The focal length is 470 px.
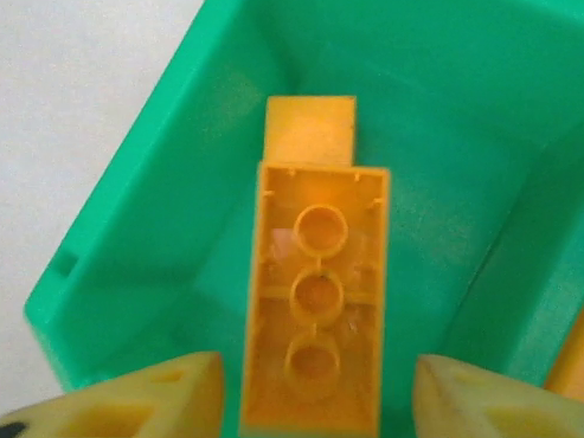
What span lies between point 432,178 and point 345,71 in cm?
5.8

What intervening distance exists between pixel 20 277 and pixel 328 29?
0.174m

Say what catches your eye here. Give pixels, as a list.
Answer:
- long yellow brick (316, 304)

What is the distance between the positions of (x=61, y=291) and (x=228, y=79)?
7.5 cm

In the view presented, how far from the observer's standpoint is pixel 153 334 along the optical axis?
181 mm

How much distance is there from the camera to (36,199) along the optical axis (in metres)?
0.219

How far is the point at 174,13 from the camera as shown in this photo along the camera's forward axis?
0.713 feet

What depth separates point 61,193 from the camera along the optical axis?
21.7 cm

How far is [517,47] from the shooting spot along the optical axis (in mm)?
129

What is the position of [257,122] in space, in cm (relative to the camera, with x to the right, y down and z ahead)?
(-1.2, -3.5, 17.1)

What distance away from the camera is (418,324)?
178 millimetres

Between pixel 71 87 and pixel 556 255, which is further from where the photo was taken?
pixel 71 87

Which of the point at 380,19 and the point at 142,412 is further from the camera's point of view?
the point at 380,19

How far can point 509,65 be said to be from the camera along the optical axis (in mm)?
139

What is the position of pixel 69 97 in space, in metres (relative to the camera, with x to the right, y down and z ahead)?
(-0.105, -0.057, 0.223)

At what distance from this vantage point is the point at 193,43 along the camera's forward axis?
126 mm

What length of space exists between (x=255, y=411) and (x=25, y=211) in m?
0.165

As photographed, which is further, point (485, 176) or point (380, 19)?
point (485, 176)
